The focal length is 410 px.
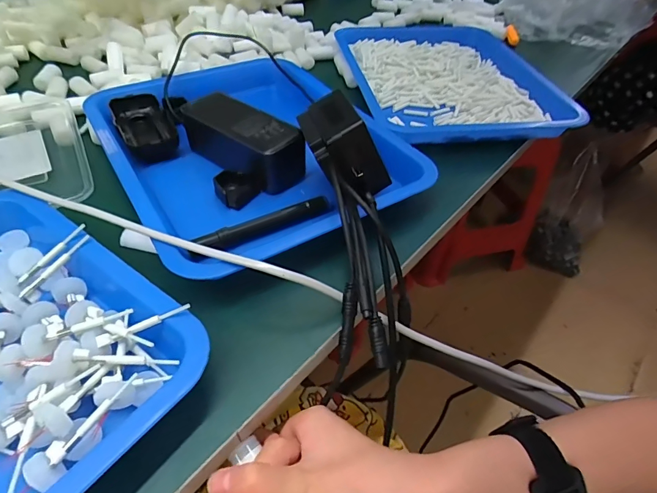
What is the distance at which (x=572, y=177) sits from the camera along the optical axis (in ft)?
4.12

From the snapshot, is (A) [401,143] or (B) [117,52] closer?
(A) [401,143]

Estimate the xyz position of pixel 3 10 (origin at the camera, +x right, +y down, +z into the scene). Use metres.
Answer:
(-0.504, -0.366, 0.630)

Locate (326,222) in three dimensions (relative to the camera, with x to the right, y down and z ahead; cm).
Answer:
(-0.2, -2.0, 33.5)

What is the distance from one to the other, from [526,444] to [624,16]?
2.589ft

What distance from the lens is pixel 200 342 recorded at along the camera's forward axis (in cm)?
24.7

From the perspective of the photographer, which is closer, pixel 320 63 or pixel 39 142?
pixel 39 142

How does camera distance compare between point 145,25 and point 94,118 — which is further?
point 145,25

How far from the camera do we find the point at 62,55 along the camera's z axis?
58.3cm

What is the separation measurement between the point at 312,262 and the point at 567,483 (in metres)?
0.24

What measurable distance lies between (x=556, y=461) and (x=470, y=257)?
1.12 meters

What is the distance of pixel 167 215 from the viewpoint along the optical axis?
0.37 m

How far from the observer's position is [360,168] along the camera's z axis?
348 mm

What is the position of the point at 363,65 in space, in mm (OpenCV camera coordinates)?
(50, -261, 586)

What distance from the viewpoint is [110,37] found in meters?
0.59

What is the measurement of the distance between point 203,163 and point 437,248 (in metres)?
0.92

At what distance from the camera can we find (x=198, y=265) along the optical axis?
11.50 inches

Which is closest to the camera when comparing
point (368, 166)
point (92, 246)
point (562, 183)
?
point (92, 246)

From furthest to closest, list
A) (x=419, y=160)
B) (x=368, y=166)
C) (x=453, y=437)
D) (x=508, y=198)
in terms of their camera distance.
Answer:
(x=508, y=198) → (x=453, y=437) → (x=419, y=160) → (x=368, y=166)

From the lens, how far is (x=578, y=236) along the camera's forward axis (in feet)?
4.39

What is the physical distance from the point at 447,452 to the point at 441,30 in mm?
666

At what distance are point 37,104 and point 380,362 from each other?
48.0 centimetres

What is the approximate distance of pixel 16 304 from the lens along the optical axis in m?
0.27
